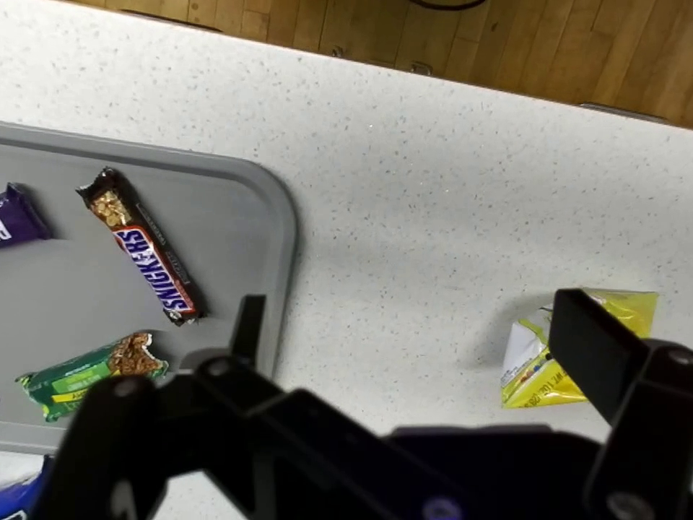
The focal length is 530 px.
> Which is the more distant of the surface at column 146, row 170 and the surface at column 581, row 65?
surface at column 581, row 65
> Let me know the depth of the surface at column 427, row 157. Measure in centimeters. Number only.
40.4
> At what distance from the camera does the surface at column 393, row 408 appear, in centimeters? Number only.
50.2
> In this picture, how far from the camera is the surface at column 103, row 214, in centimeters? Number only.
37.4
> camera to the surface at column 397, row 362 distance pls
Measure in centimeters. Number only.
48.0
